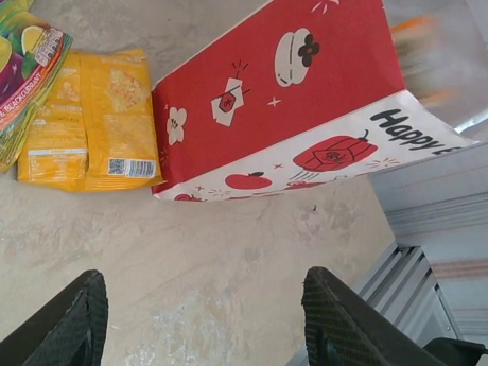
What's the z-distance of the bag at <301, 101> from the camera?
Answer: 11.0 inches.
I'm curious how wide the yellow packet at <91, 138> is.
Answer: 4.5 inches.
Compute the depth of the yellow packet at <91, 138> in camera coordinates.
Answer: 14.5 inches.
